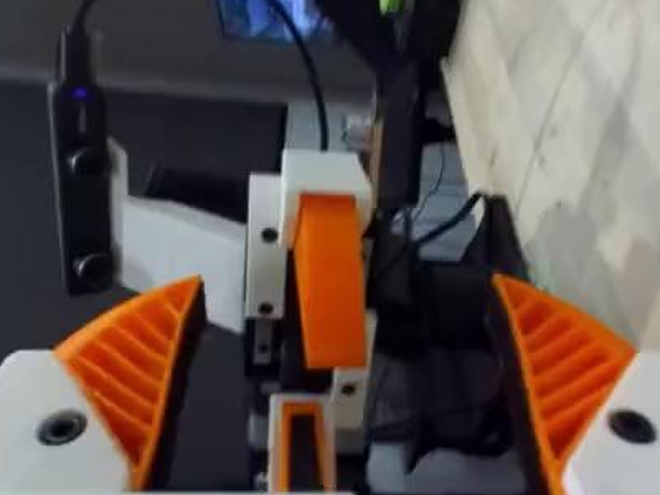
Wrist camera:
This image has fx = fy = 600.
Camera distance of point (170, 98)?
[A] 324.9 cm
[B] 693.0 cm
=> [A]
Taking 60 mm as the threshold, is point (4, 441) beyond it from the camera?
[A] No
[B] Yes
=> [B]
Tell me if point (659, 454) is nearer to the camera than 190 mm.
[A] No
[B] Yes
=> [B]
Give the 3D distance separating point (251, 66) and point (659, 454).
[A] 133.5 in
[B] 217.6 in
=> [A]
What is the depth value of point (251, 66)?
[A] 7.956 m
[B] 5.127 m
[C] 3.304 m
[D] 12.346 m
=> [C]
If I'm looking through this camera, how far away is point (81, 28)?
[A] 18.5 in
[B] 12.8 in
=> [B]
